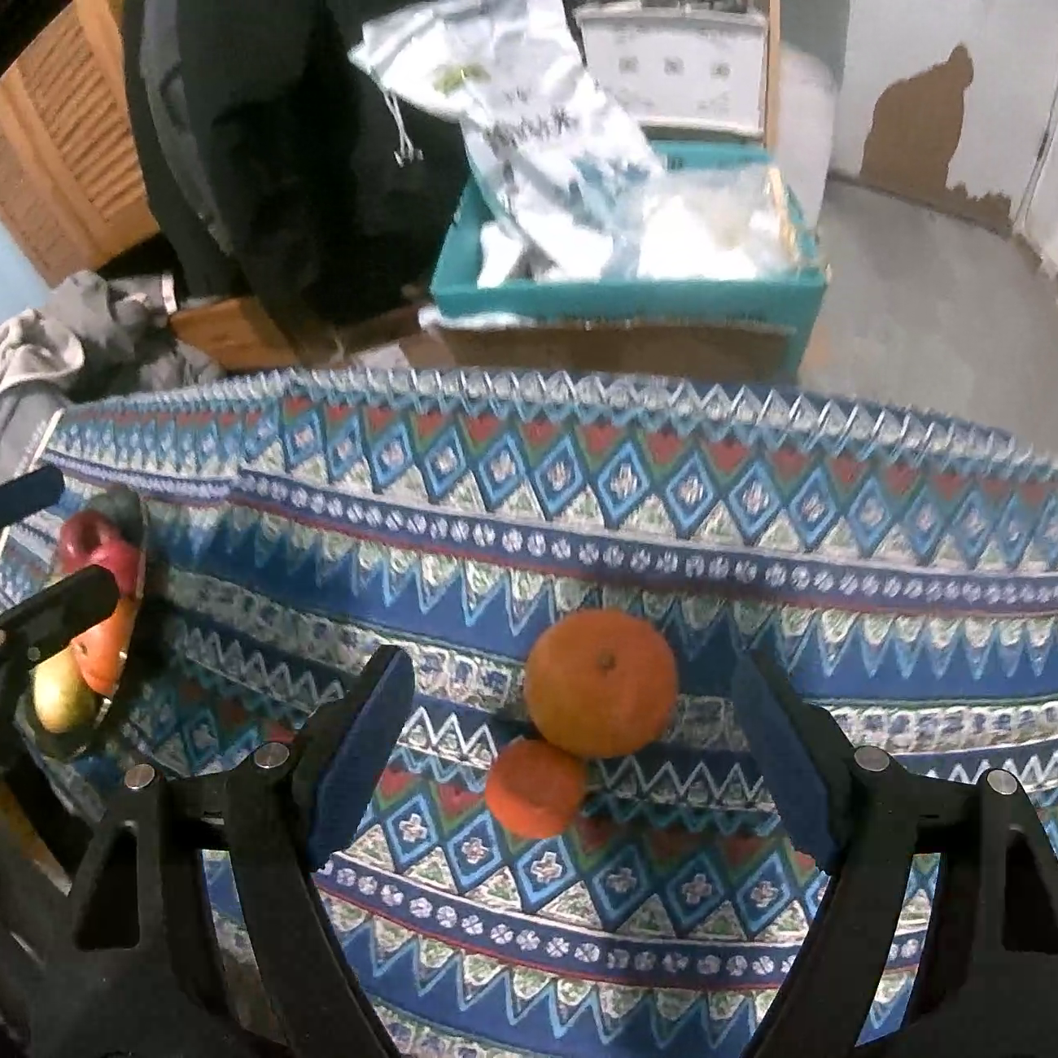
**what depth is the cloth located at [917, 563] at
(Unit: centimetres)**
23.5 centimetres, roughly.

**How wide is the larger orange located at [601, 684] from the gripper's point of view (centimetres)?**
6.4 centimetres, roughly.

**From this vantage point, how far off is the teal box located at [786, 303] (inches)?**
14.6 inches.

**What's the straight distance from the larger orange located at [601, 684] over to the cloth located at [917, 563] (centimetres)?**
Close to 19.4 centimetres.

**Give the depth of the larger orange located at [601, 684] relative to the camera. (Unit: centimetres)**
The camera is 18.9 centimetres from the larger orange located at [601, 684].

